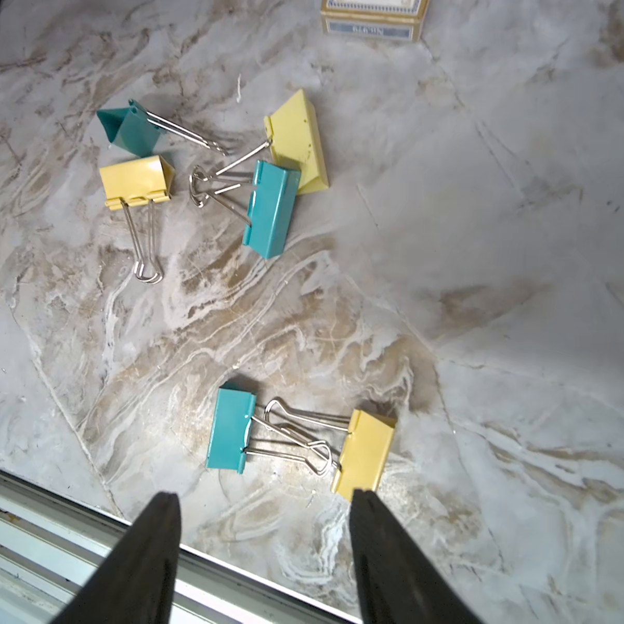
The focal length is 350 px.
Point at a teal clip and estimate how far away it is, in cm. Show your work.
Location: (234, 406)
Edges: (224, 469), (237, 390)
Apparent span = sqrt((237 - 224)**2 + (469 - 390)**2) = 80 px
True span ~ 4.9 cm
Distance = focal length * true span / apparent span = 350 * 4.9 / 80 = 21.4 cm
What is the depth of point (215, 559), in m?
0.251
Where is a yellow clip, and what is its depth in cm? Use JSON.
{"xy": [293, 131], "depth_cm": 21.2}
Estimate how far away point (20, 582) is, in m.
0.298
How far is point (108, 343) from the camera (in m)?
0.273
